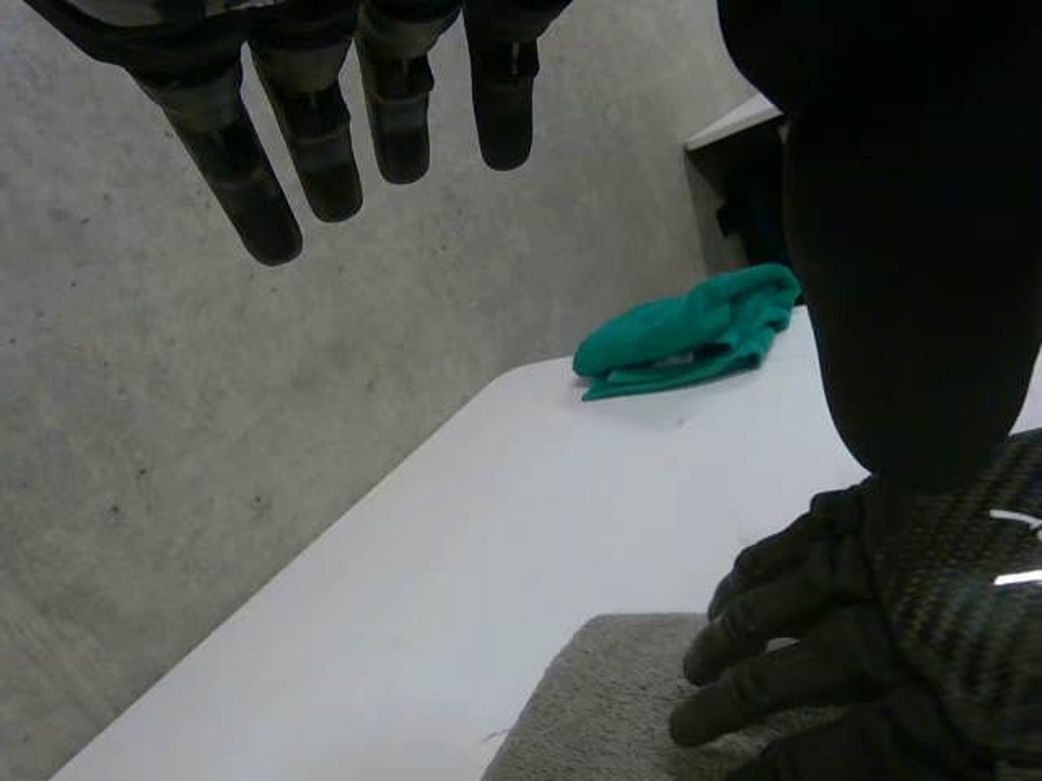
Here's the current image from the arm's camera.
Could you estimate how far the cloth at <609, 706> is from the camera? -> 289 mm
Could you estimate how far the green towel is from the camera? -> 643 mm
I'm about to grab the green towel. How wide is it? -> 85 mm
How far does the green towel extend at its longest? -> 245 mm
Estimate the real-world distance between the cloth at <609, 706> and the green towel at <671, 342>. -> 419 mm
